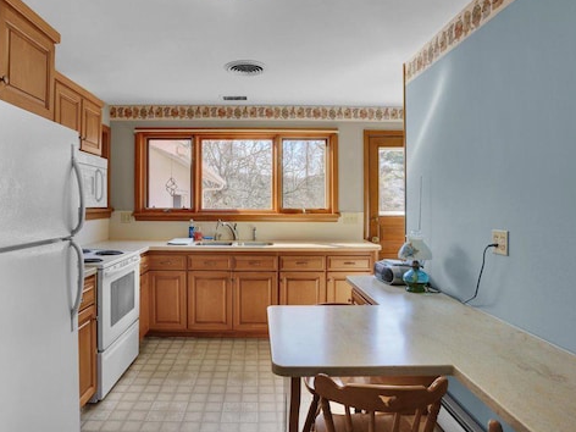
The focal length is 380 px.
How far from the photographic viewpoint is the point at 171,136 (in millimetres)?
3991

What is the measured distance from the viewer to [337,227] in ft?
13.6

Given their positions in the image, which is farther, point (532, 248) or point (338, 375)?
point (532, 248)

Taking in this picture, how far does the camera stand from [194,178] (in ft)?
13.2

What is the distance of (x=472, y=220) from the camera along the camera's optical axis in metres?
2.01

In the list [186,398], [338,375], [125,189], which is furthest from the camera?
[125,189]

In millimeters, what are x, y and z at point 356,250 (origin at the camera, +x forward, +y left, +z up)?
(3636, -630, -321)

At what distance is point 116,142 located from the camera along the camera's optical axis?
12.9ft

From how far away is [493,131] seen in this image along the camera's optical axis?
1831 mm

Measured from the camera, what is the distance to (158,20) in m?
2.03

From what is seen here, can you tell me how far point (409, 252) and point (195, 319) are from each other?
215 cm

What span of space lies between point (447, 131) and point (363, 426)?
63.4 inches

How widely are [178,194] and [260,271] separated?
1301mm

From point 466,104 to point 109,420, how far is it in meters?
2.66

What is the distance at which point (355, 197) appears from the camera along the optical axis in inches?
164

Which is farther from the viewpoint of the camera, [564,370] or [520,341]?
[520,341]

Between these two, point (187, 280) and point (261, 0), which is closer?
point (261, 0)

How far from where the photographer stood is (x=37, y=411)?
1.36 meters

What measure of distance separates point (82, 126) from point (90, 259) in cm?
121

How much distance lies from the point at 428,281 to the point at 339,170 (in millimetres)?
1988

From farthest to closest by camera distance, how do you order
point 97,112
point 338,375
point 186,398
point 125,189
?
1. point 125,189
2. point 97,112
3. point 186,398
4. point 338,375

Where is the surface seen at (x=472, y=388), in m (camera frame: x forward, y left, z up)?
(1.20, -0.54, -0.51)

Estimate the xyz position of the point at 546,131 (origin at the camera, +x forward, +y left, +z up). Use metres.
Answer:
(1.52, -0.97, 0.32)
